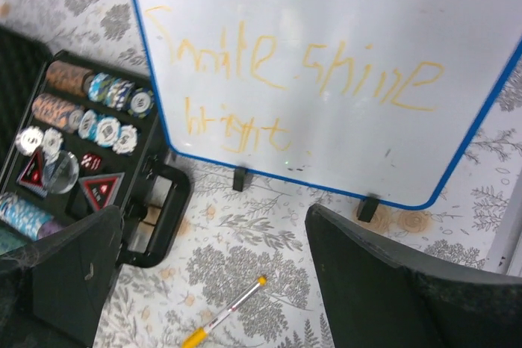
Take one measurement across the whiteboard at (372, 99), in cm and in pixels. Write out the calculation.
Real size ≈ 30.0 cm
Opposite edges: (158, 99), (494, 99)
Apparent size = 494 − 158 = 336 px
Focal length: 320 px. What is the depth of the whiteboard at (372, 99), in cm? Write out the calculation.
Depth = focal length × real size / apparent size = 320 × 30.0 / 336 = 28.6 cm
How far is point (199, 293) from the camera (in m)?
0.415
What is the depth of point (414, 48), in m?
0.227
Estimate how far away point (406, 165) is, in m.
0.294
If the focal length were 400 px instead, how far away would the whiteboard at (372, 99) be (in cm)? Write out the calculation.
Depth = focal length × real size / apparent size = 400 × 30.0 / 336 = 35.7 cm
